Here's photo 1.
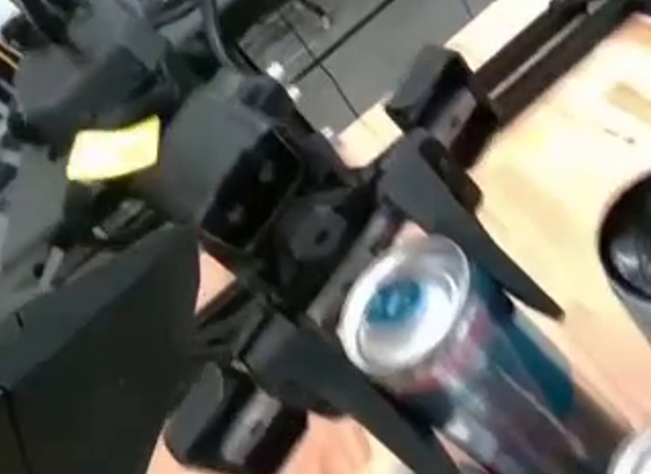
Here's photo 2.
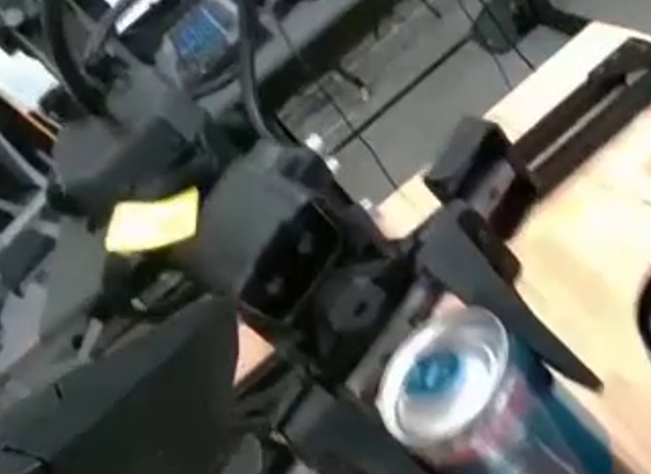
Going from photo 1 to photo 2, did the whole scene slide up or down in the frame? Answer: down
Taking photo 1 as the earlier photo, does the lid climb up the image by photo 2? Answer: no
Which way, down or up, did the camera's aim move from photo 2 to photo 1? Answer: down
